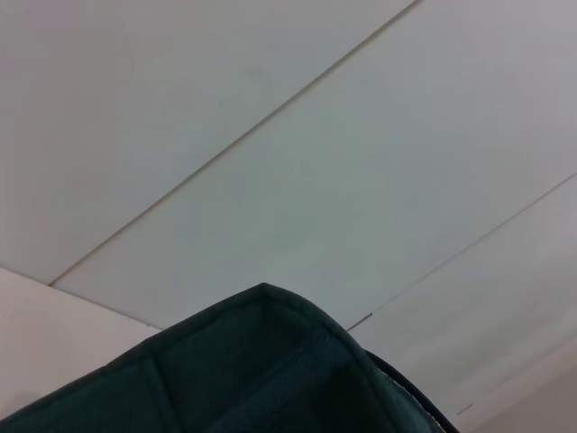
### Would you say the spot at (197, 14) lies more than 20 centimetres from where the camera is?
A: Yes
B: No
A

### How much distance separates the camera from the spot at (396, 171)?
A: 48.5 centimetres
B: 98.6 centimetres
A

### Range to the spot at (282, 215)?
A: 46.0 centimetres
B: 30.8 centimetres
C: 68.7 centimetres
A

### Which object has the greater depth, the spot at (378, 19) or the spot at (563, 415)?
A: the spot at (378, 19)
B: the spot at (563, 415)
B

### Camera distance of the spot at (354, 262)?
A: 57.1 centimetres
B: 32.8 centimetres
A

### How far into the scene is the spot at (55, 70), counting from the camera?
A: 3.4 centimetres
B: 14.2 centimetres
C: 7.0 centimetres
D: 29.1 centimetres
D

